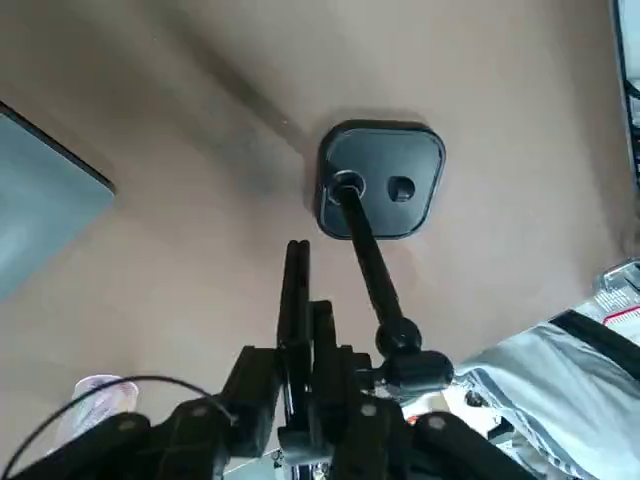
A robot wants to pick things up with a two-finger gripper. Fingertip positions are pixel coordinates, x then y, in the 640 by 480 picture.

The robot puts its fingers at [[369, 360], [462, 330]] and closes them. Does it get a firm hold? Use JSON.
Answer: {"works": true}

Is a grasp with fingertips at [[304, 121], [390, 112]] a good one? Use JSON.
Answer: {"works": false, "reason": "slips"}

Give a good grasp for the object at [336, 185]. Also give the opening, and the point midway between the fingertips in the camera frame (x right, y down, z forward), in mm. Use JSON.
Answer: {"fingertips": [[366, 345], [456, 337]], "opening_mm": 58, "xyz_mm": [55, 60, 237]}

